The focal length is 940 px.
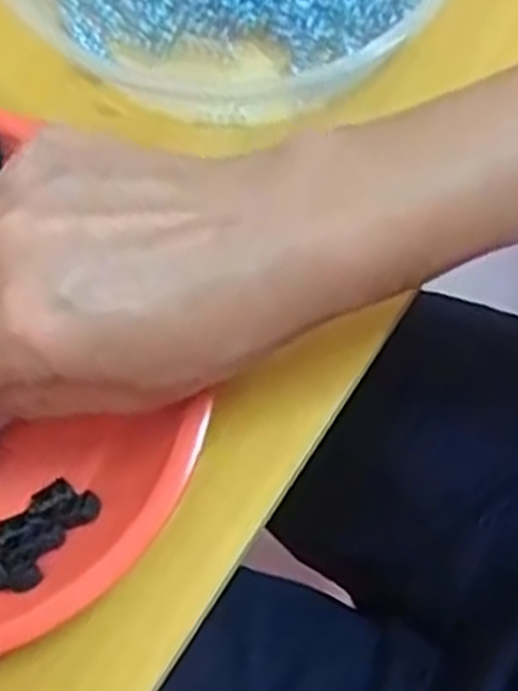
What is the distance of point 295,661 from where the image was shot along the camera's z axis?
1.459ft

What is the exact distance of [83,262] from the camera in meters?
0.262

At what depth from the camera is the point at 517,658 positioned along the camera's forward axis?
1.294 ft

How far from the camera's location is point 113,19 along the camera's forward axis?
0.398 metres

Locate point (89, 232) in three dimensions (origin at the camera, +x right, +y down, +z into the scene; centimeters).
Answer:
(-4.5, -2.9, 26.6)

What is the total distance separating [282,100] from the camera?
1.257ft

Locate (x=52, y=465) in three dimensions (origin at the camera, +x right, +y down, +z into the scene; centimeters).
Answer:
(-7.1, 4.3, 32.9)

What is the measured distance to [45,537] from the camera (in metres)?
0.314

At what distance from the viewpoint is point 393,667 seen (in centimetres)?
43.1

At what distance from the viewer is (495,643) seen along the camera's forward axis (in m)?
0.407

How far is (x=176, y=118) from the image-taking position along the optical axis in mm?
385
